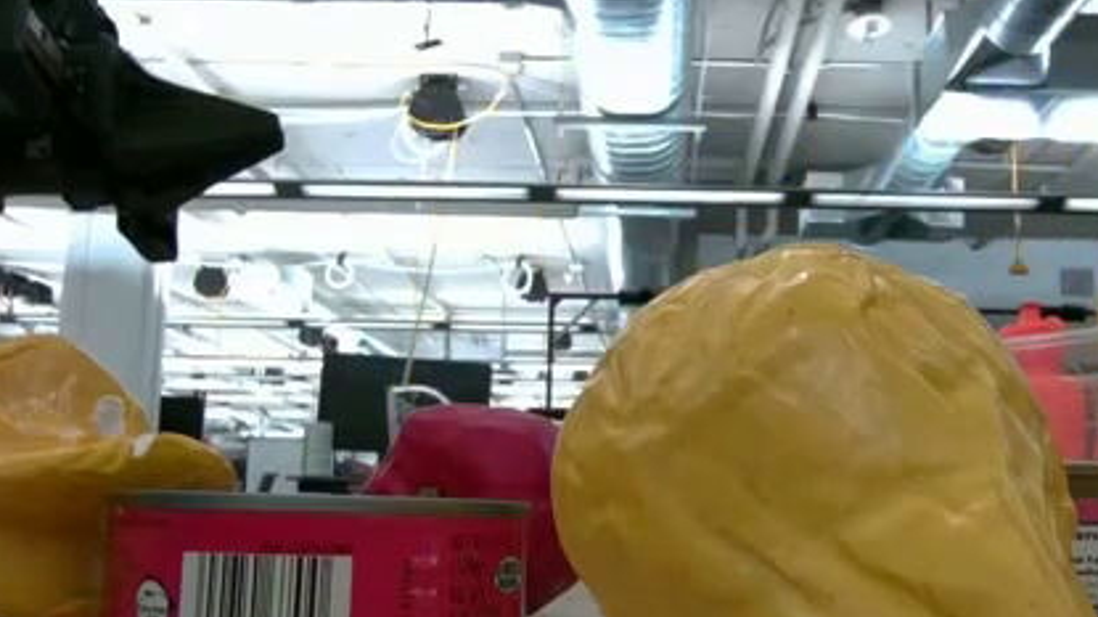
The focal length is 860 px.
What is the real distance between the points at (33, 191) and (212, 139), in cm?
8.9
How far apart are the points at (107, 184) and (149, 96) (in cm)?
5.4
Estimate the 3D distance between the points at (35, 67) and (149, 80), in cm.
7.9
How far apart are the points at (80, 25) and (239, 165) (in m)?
0.100
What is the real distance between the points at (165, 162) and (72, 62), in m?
0.053
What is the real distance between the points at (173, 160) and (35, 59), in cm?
8.2
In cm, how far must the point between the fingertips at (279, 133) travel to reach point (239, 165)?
2.6
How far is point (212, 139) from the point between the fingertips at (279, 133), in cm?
3.4
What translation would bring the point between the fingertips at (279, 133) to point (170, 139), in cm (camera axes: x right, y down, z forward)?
-3.7, 1.4, -3.5
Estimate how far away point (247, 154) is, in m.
0.442
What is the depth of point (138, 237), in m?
0.470
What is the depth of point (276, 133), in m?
0.434
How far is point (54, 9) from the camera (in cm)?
37.4
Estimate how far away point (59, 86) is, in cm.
37.9
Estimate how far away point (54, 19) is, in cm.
40.8
